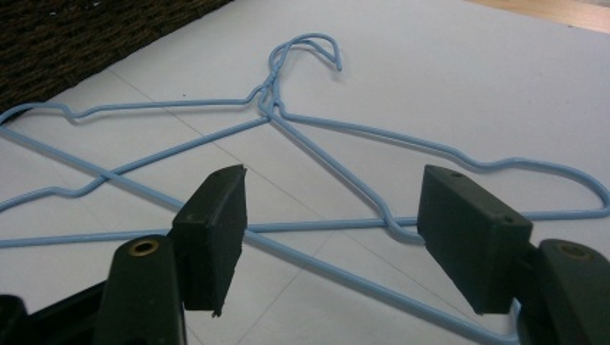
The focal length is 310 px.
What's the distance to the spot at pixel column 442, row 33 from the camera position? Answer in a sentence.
I'd estimate 0.30 meters.
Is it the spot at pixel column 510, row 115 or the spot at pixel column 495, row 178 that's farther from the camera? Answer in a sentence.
The spot at pixel column 510, row 115 sits farther back.
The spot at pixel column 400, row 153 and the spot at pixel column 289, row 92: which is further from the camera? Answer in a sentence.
That's the spot at pixel column 289, row 92.
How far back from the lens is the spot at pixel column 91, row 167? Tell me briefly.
Roughly 0.23 meters.
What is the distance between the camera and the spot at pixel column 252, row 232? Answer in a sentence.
The camera is 0.19 meters from the spot at pixel column 252, row 232.
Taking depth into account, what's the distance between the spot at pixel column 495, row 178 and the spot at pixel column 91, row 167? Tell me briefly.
roughly 0.28 meters
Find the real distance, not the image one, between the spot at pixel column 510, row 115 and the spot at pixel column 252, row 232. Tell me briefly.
About 0.20 meters apart.
